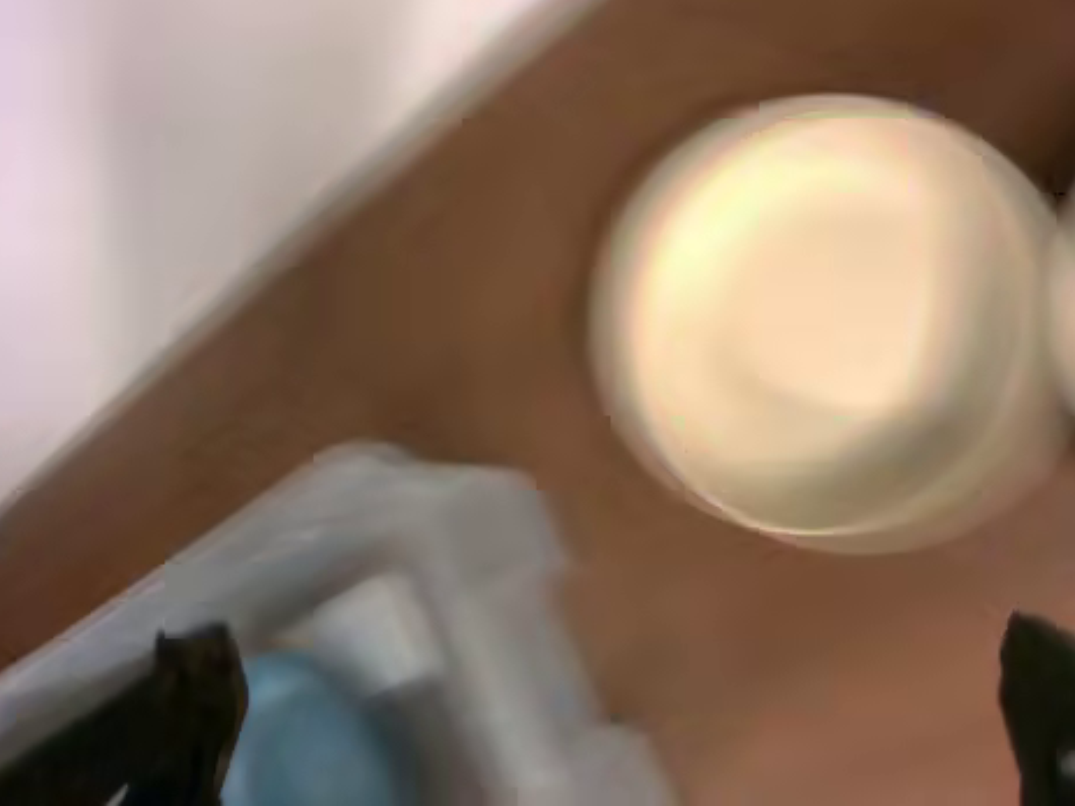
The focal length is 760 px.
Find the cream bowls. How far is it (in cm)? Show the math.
Position in the image: (832, 319)
Edges: (590, 339), (1045, 313)
Apparent span = sqrt((1045 - 590)^2 + (339 - 313)^2) = 456 px
True span ≈ 24.0 cm
Distance from the camera = focal length * true span / apparent span = 760 * 24.0 / 456 = 40.0 cm
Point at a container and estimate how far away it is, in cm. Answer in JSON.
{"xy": [402, 577], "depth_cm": 51.2}
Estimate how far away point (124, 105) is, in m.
0.39
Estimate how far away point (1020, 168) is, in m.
0.36
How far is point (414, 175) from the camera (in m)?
0.52
